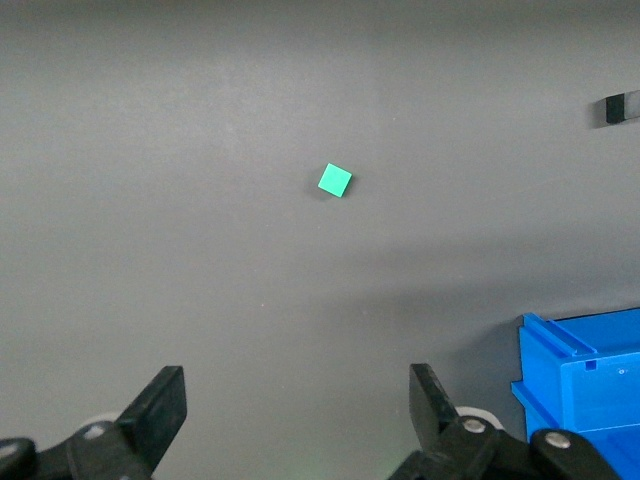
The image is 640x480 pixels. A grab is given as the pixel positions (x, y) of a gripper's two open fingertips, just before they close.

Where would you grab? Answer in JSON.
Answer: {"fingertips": [[317, 171], [352, 188]]}

